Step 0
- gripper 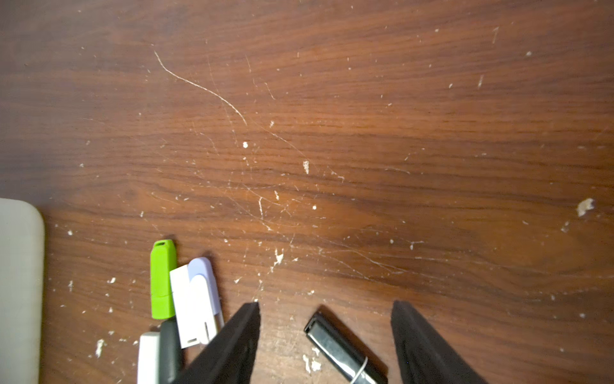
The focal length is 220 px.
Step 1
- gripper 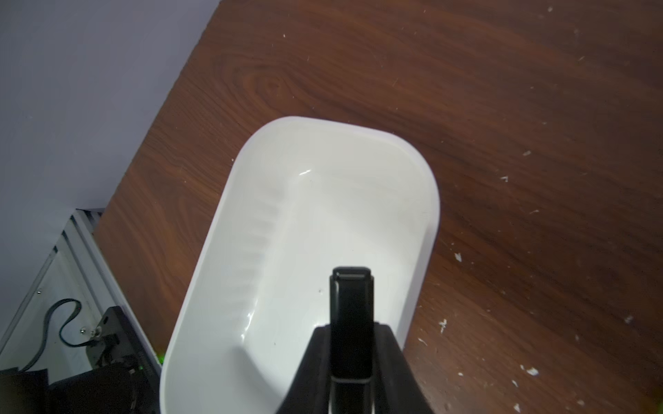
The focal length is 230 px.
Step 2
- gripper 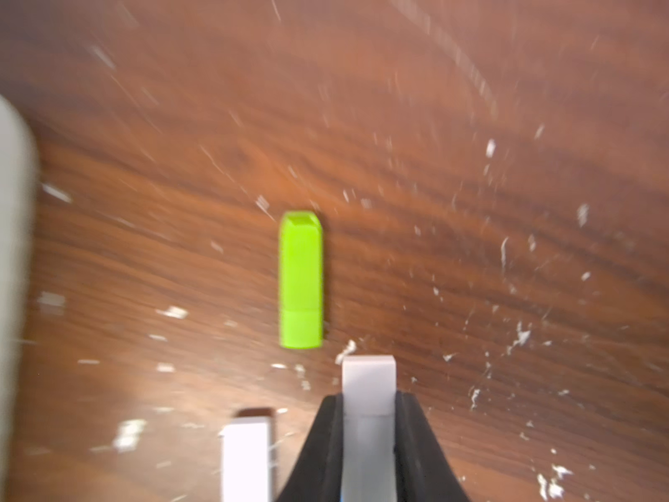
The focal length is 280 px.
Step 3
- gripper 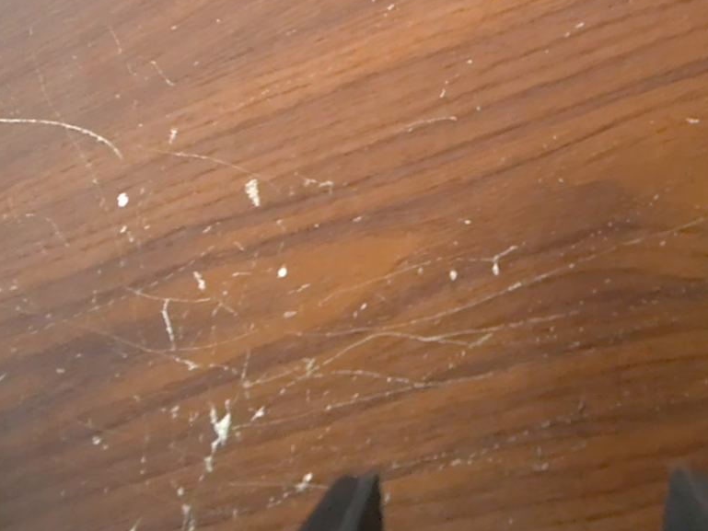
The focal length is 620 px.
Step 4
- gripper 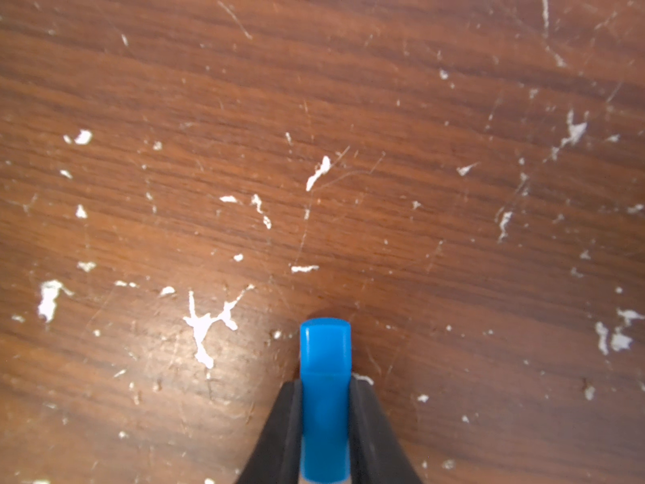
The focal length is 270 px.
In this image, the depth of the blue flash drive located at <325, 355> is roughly 0.087 metres.
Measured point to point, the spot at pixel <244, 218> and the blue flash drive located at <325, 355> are 0.052 metres apart.
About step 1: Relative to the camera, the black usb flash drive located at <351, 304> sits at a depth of 0.084 metres.
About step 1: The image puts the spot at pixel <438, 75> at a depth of 0.220 metres.
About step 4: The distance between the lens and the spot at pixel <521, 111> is 0.100 metres.
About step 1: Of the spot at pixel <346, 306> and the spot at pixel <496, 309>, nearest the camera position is the spot at pixel <346, 306>.
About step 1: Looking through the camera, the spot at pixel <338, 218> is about 0.222 metres away.
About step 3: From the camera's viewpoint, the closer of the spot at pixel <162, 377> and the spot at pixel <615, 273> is the spot at pixel <615, 273>.
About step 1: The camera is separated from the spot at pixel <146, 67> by 0.369 metres.
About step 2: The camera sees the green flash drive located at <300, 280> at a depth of 0.137 metres.
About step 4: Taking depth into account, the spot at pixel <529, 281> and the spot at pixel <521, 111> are 0.057 metres apart.
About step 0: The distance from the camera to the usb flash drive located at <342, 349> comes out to 0.137 metres.
